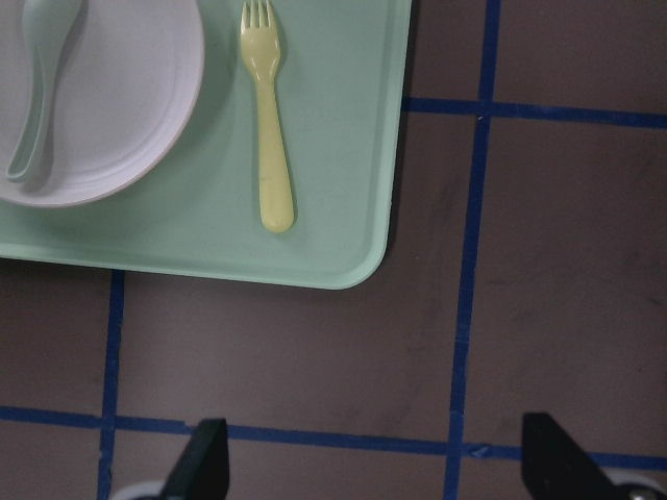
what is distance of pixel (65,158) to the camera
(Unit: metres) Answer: 0.328 m
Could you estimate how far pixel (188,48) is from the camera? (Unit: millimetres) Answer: 315 mm
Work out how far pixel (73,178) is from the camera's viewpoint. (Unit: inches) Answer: 12.9 in
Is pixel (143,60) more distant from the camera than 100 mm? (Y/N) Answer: Y
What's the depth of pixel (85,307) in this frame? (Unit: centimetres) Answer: 33.4 cm
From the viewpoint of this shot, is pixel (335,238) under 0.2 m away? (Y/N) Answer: N
